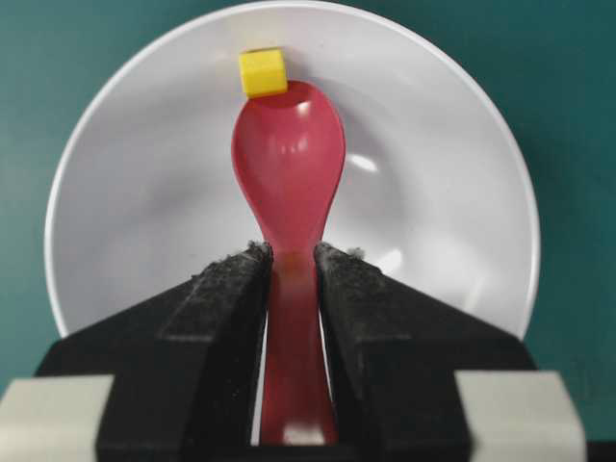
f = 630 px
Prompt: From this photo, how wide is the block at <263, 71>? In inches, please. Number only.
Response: 0.6

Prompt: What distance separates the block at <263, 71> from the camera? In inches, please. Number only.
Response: 8.3

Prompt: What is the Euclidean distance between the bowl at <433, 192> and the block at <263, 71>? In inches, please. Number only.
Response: 3.0

